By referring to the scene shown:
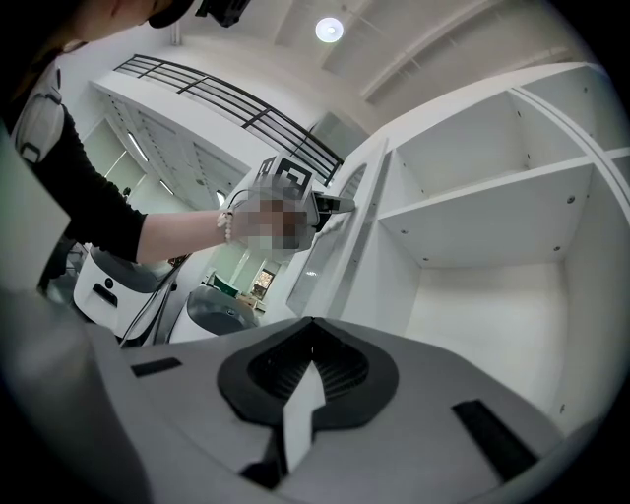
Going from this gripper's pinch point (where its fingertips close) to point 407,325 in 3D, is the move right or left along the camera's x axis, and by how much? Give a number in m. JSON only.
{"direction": "right", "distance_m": 0.259}

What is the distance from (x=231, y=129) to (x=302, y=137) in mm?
1193

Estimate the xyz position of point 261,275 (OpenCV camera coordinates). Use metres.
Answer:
(-2.011, 1.063, 5.525)

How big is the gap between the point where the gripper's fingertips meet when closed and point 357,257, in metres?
0.20

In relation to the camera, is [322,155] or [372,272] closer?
[372,272]

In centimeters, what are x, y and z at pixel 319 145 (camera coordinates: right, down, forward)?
(10.2, -177.7, 229.4)

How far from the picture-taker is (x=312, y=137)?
2.24 m

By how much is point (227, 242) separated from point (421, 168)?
61.4cm

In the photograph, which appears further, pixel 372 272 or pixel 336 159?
pixel 336 159

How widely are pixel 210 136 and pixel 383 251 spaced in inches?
92.02

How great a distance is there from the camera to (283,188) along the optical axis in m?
0.21

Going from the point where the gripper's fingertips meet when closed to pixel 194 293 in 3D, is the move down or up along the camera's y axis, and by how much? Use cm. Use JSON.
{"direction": "down", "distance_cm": 24.9}

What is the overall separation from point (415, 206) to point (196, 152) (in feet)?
11.39

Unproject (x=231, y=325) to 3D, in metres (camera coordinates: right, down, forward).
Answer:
(-0.457, 0.436, 0.720)

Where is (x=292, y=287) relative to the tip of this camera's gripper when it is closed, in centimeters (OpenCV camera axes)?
(-5.9, 7.6, 35.9)

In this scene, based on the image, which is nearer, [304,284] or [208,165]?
[304,284]

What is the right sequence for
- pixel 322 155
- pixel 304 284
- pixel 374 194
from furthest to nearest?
pixel 322 155 → pixel 304 284 → pixel 374 194

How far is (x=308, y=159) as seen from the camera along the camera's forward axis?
2288 mm

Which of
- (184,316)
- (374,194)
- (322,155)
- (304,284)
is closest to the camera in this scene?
(374,194)

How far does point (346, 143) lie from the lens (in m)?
2.98

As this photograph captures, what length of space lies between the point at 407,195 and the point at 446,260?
21.4 centimetres

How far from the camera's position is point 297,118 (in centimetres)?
239.7

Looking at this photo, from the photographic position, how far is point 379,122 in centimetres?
292.7

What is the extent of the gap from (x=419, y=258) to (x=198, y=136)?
2533 mm

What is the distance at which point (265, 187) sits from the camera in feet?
0.64

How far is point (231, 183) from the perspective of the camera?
2.65 m

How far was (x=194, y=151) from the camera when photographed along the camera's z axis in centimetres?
202.3
